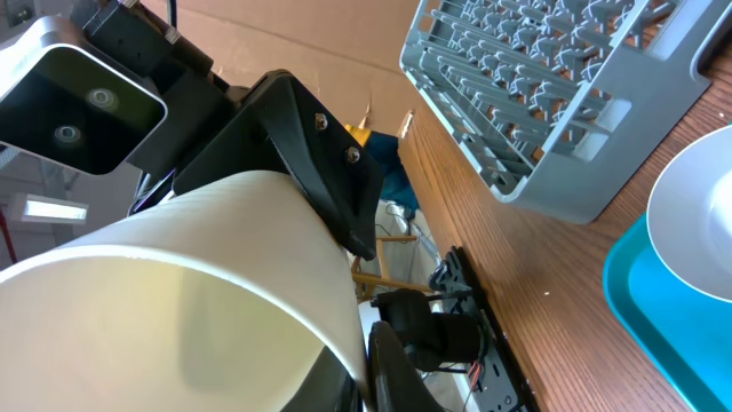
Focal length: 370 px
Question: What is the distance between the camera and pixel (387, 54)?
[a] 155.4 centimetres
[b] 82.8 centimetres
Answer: b

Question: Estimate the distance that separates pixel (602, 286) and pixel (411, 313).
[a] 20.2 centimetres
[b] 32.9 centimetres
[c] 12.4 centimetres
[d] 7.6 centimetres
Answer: a

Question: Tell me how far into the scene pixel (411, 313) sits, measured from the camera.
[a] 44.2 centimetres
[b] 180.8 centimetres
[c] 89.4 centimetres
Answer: a

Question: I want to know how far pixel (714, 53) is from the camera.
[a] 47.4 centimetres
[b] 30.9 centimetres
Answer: b

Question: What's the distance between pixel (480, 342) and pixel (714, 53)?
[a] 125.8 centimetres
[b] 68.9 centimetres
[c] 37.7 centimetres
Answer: c

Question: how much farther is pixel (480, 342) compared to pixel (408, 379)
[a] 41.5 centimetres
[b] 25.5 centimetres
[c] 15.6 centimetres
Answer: a

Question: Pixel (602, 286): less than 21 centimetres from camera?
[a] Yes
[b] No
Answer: b

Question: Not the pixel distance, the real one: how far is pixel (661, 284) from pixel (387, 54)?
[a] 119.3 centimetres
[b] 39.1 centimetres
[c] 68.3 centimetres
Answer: c

